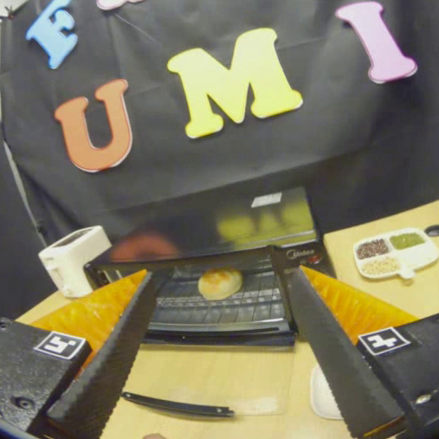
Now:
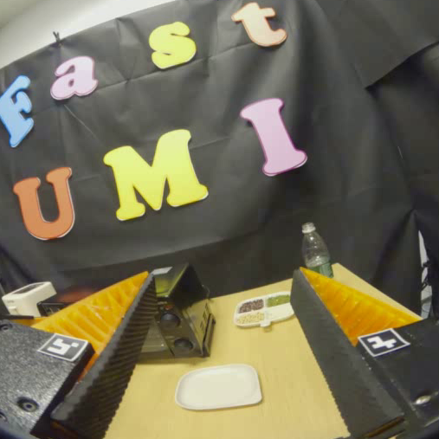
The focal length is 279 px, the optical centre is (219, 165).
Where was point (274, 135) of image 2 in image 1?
[378, 39]
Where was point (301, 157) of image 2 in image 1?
[411, 65]
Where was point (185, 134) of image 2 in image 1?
[270, 33]
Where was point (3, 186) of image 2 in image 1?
[42, 114]
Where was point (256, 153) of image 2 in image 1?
[359, 56]
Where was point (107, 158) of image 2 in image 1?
[173, 64]
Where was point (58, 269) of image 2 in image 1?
[111, 208]
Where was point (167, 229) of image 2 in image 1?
[251, 148]
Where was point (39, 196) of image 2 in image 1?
[87, 119]
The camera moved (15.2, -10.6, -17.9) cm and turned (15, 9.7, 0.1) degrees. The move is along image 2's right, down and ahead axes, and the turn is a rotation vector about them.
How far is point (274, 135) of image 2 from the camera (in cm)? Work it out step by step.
Match in image 1: (378, 39)
Lens distortion: too large to triangulate
Estimated depth: about 101.7 cm
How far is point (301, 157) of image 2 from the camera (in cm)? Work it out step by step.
Match in image 1: (411, 65)
Lens distortion: too large to triangulate
Estimated depth: about 98.4 cm
